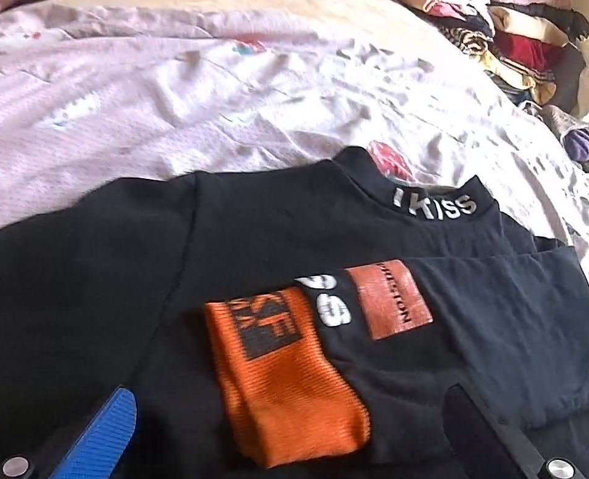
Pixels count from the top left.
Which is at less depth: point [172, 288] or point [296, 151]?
point [172, 288]
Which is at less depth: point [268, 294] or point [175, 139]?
point [268, 294]
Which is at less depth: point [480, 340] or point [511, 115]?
point [480, 340]
